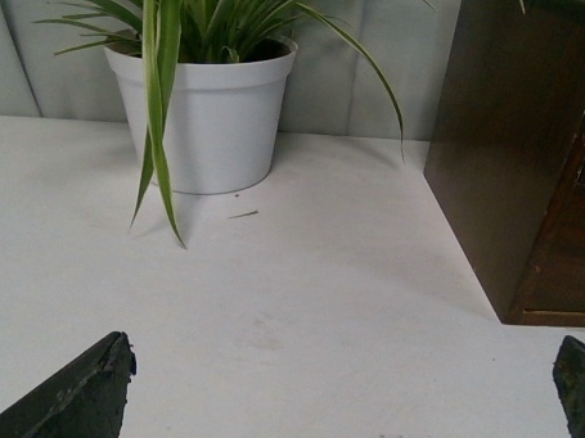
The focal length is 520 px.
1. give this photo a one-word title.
greenery
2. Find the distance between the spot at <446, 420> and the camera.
About 29 centimetres
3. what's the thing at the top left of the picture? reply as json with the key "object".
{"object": "potted plant"}
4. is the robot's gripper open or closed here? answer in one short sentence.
the gripper is open, with its two fingers apart.
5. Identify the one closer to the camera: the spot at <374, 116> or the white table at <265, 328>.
The white table at <265, 328>
